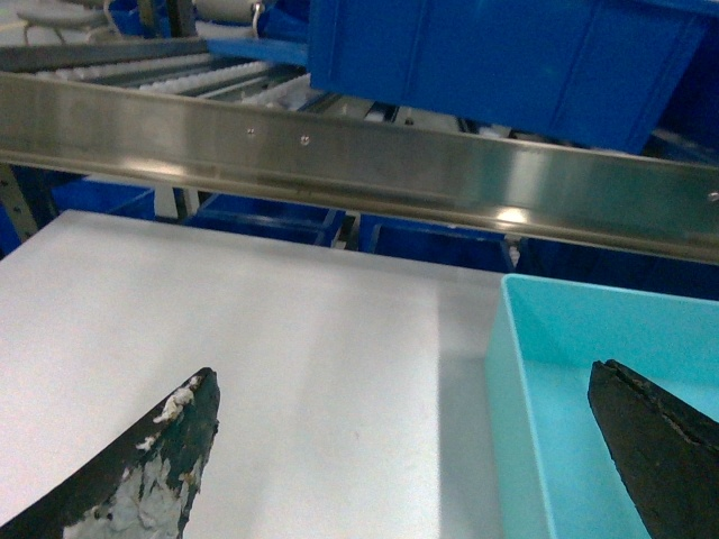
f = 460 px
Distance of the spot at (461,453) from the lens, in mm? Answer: 369 millimetres
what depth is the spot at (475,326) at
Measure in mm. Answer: 487 millimetres
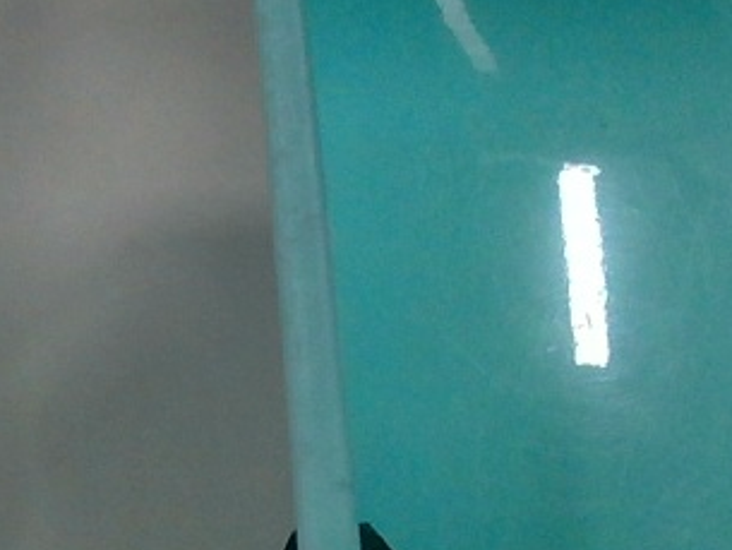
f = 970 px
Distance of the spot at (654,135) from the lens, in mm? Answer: 186 millimetres
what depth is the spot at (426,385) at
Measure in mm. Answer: 164 millimetres
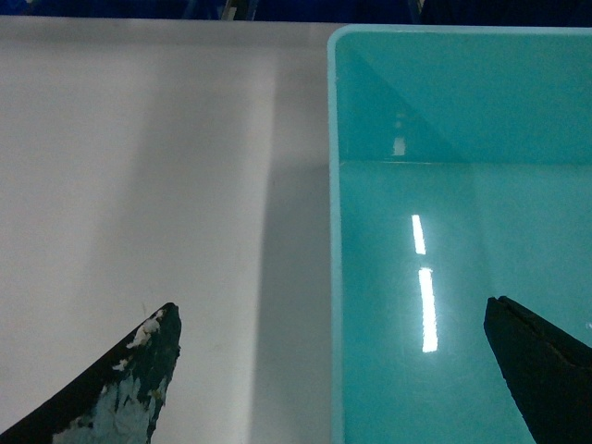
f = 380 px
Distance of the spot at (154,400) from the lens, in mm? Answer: 84 millimetres
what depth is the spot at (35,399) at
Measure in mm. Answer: 190 millimetres
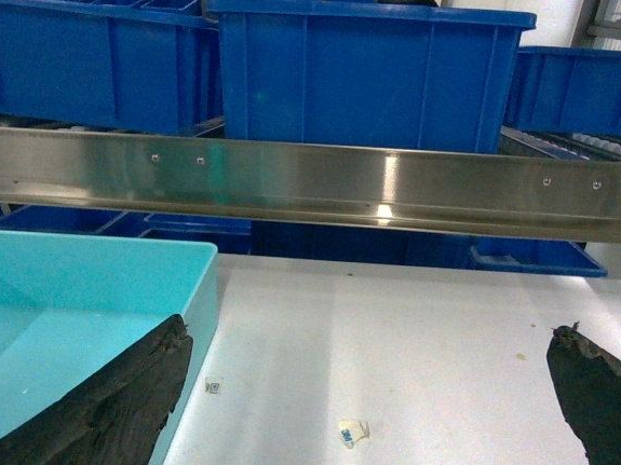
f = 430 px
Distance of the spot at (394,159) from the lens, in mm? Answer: 502 millimetres
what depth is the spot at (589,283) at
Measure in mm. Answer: 586 millimetres
